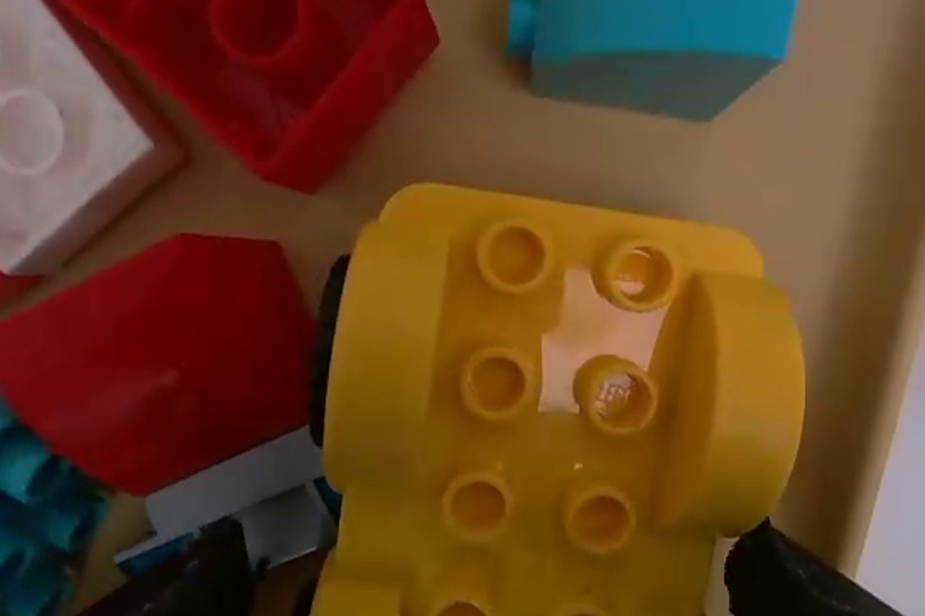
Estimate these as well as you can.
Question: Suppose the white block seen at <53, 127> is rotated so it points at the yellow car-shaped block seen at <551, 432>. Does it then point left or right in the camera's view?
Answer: right

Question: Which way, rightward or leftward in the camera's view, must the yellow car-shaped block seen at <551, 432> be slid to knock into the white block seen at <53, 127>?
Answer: leftward

